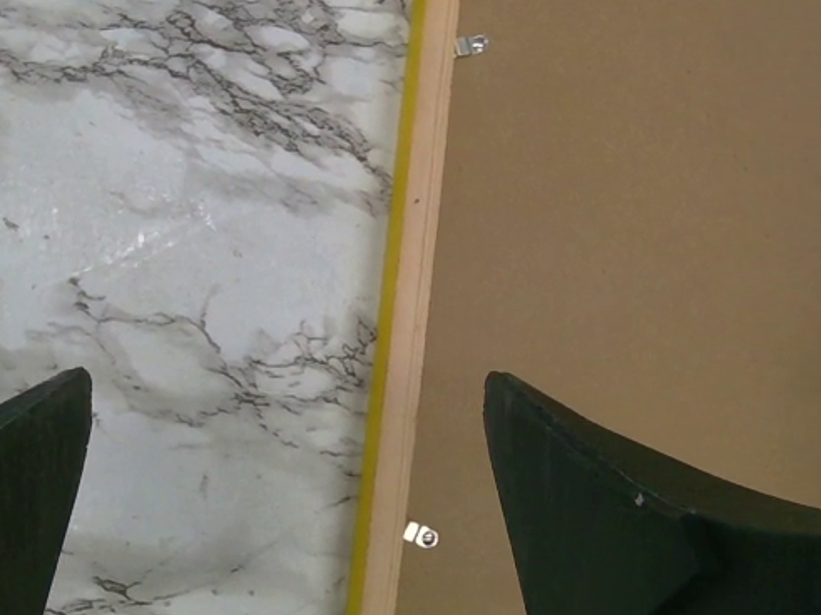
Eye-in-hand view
**Question:** What lateral offset do the fingertips have to make up to be aligned with the small metal clip seen at (469, 45)?
A. left: 7cm
B. right: 7cm
**Answer:** B.

**Question:** How far from the tips of my gripper is the yellow strip seen at (356, 575)?
A. 27cm
B. 9cm
C. 5cm
D. 16cm
**Answer:** D.

**Question:** How far must the jaws travel forward to reach the level of the small metal clip seen at (469, 45)?
A. 19cm
B. 33cm
**Answer:** A.

